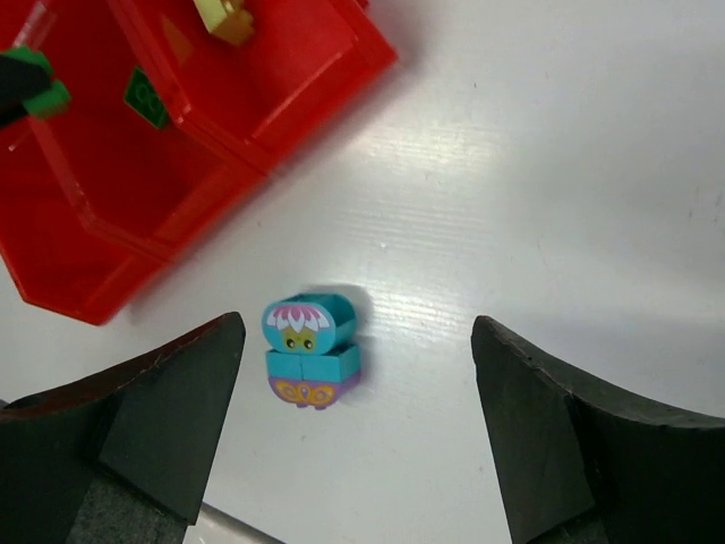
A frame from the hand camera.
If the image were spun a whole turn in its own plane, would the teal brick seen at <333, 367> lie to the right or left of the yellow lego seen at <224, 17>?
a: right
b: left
a
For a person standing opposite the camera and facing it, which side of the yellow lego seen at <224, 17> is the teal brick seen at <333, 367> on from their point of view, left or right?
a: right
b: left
b
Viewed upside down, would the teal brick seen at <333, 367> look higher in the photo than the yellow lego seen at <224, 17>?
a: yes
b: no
a
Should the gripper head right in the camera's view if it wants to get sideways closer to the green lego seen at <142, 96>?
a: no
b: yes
a
